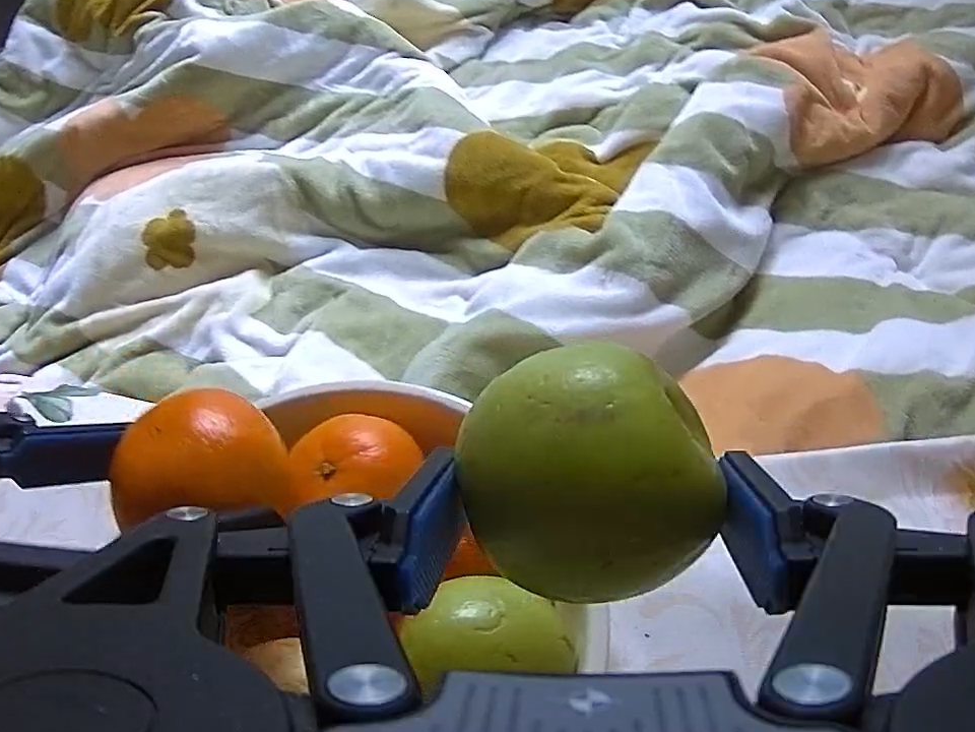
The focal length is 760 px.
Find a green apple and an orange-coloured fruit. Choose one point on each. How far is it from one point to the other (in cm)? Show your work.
Green apple: pixel (589, 479), depth: about 11.1 cm
Orange-coloured fruit: pixel (200, 447), depth: about 17.6 cm
Gap across the image: about 10.2 cm
Depth gap = 17.6 - 11.1 = 6.5 cm
Total distance = sqrt(gap across the image^2 + depth gap^2) = sqrt(10.2^2 + 6.5^2) = 12.1 cm
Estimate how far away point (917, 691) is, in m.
0.054
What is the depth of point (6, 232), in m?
0.768
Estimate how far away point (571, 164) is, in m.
0.685
